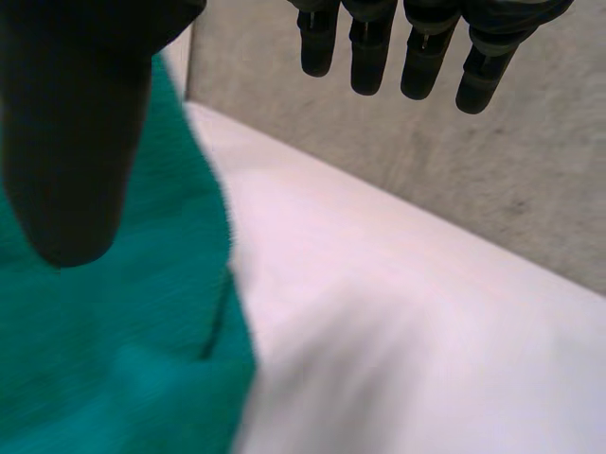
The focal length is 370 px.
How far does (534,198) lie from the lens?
571 mm

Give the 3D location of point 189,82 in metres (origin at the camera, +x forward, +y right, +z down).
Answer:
(0.934, -0.276, -0.355)

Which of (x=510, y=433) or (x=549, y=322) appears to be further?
(x=549, y=322)

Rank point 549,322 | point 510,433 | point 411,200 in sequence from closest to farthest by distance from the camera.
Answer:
point 510,433 < point 549,322 < point 411,200

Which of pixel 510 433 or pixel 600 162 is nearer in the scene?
pixel 510 433

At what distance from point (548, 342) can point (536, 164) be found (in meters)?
0.270

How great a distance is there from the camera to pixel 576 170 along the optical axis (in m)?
0.530

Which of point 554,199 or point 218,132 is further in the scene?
point 218,132

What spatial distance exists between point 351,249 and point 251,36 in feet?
1.794

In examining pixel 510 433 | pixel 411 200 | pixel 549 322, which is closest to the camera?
pixel 510 433

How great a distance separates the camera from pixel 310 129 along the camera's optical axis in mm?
772

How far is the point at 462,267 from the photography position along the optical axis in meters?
0.523

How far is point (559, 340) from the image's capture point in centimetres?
43.8

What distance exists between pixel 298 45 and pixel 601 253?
623 mm

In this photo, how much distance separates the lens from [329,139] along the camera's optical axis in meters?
0.753

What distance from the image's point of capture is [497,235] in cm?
61.7

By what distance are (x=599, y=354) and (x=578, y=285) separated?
0.460 feet

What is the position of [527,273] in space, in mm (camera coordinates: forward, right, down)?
(545, 336, 74)

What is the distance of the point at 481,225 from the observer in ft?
2.059

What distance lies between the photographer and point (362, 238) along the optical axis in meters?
0.528

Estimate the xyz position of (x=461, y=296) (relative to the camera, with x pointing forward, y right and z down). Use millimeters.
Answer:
(466, 203, 91)

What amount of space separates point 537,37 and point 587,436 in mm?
492

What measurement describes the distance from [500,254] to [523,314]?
0.422ft
